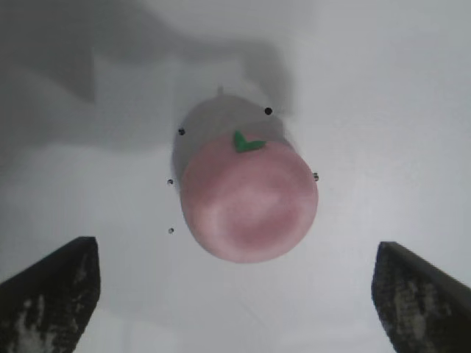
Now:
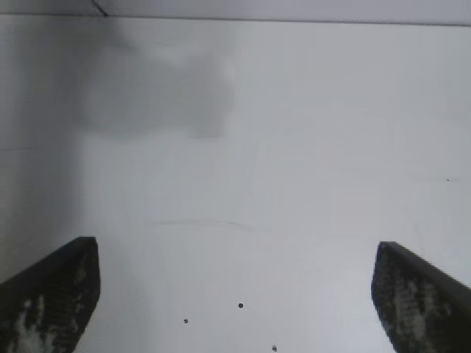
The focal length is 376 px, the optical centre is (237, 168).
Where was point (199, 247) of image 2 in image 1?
[204, 15]
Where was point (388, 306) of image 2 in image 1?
on the gripper
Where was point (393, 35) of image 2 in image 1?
out of view
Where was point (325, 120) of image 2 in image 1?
out of view
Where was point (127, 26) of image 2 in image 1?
out of view
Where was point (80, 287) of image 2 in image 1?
on the gripper
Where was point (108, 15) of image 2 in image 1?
out of view
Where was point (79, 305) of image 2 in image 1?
on the gripper
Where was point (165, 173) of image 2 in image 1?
out of view
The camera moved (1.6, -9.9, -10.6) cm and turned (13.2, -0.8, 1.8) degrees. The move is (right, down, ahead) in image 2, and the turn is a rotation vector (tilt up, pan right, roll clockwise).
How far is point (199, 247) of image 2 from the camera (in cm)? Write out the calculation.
In image 1: (204, 15)
Lens distortion: small
Without the rotation = (204, 15) rotated by (-13.2, 0.8, -1.8) degrees = (208, 110)
Parallax in y = 110 - 247 = -137 px
Pixels from centre = 110 - 168 = -58 px
Depth = (focal length * move down - pixels from centre * move ahead) / parallax = (376 * (-9.9) - (-58) * (-10.6)) / (-137) = (-3722.4 - 614.8) / (-137) = -4337.2 / (-137) = 31.7 cm
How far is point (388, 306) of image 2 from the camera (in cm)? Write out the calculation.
In image 1: it moves with the camera, so can't triangulate
Depth by eye ≈ 11.2 cm
